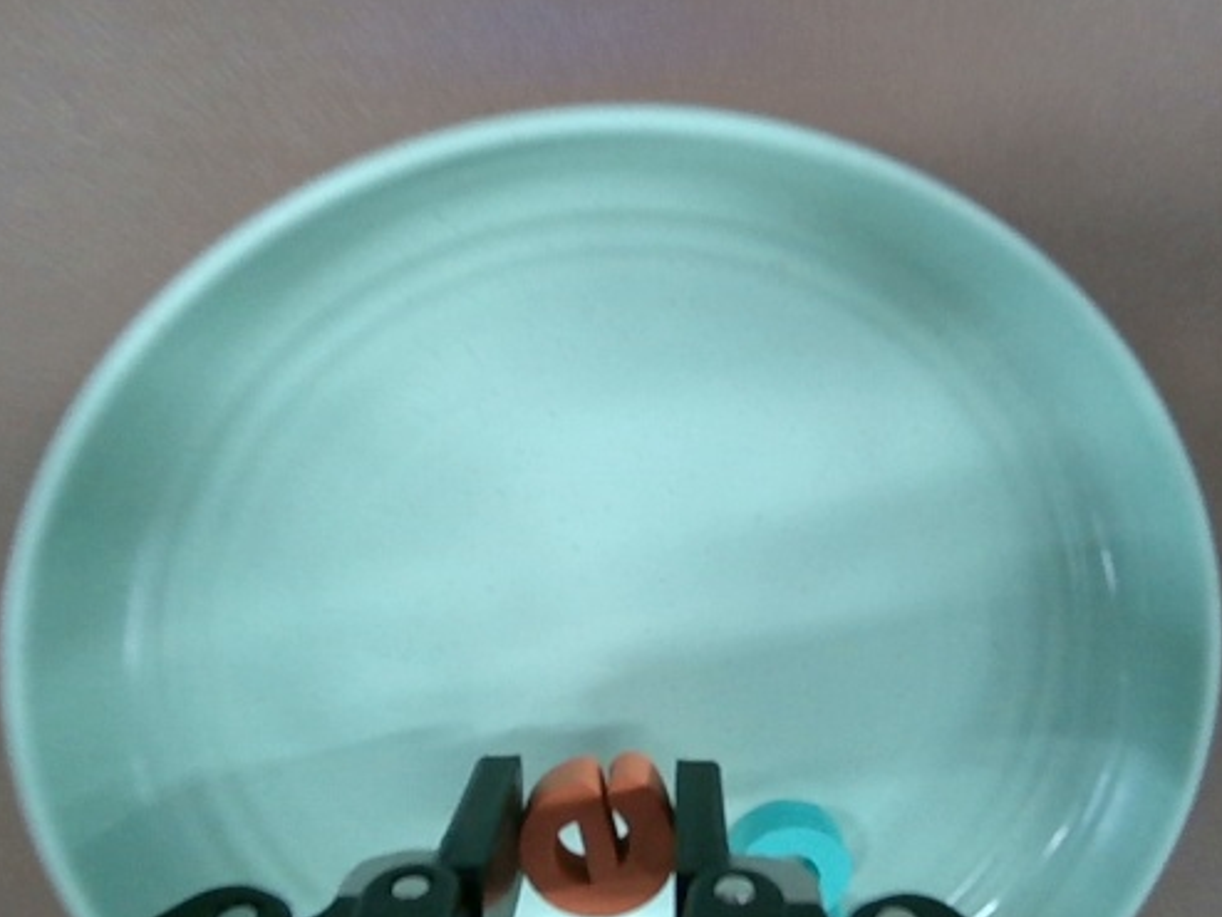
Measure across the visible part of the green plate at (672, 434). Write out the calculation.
True span ≈ 18.3 cm
Edge pixels: (26, 508), (1212, 560)
Span in the image = √((1212 - 26)² + (560 - 508)²) = 1187 px
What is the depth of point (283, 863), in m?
0.183
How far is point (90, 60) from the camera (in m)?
0.149
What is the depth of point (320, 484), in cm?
16.4
